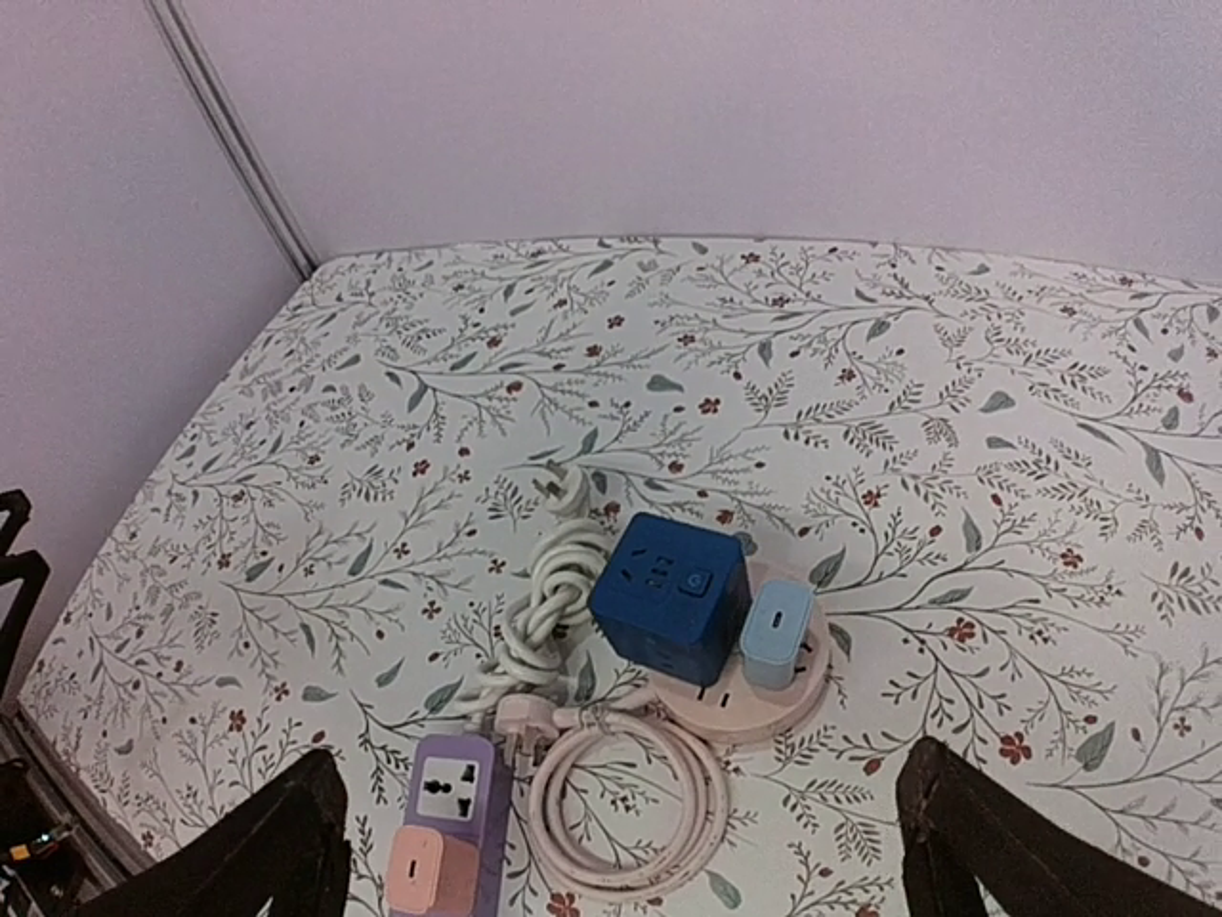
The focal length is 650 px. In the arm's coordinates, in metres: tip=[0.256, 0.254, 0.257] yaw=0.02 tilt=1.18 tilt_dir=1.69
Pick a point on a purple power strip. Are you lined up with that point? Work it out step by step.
Purple power strip: pixel (461, 784)
Spot straight below the gripper: (745, 884)
Error right in the image ≈ -0.142 m
Error up in the image ≈ 0.057 m
Image right, in the arm's axes = (cos(yaw), sin(yaw)) = (cos(0.02), sin(0.02)) = (1.000, 0.020)
Image up, in the arm's axes = (-sin(yaw), cos(yaw)) = (-0.020, 1.000)
Move = error right · image right + error up · image up = -0.142 · (1.000, 0.020) + 0.057 · (-0.020, 1.000) = (-0.143, 0.054) m
Target = tip + move = (0.256, 0.254) + (-0.143, 0.054) = (0.113, 0.308) m
Length of the move = √((-0.143)² + 0.054²) = 0.153 m
Lined up (within 0.02 m)? 0.153 ≥ 0.02, so no
